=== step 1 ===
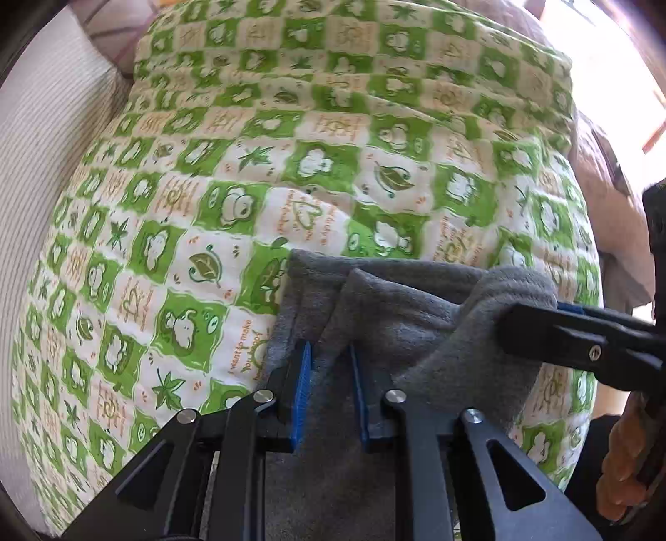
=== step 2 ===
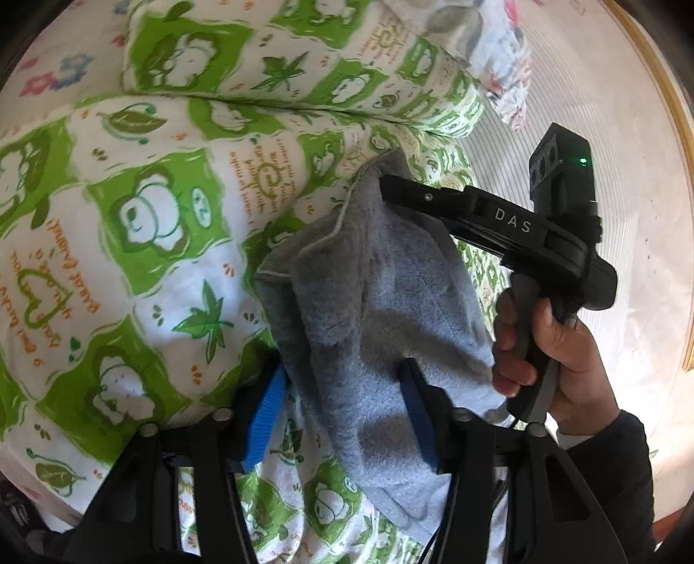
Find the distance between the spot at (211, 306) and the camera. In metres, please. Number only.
0.095
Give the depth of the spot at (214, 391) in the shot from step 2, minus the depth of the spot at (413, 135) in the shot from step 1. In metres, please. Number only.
-0.096
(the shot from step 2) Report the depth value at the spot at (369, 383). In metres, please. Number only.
0.122
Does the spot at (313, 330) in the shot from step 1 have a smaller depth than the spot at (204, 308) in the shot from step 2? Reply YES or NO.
NO.
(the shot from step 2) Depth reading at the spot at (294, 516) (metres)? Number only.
0.100
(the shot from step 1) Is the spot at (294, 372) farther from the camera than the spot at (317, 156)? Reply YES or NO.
NO.
